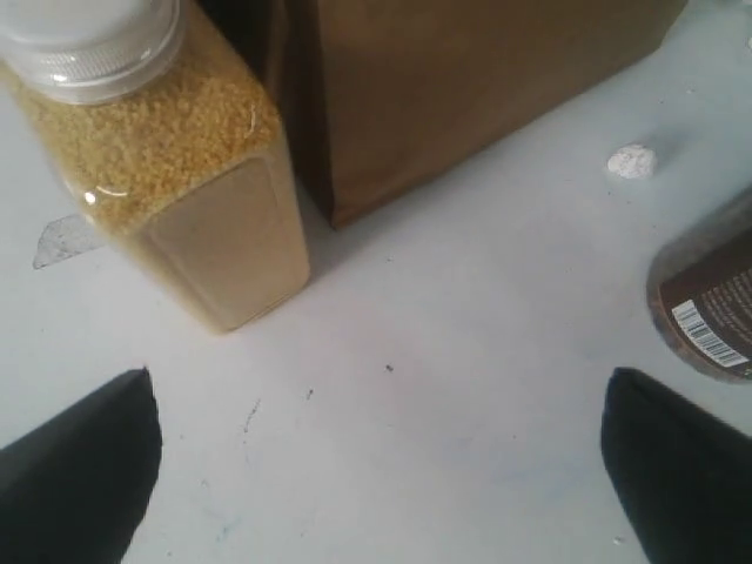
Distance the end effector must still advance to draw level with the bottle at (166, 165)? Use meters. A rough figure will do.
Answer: 0.04 metres
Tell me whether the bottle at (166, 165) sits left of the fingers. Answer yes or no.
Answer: yes
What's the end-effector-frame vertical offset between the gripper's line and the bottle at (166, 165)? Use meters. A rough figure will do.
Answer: up by 0.04 metres
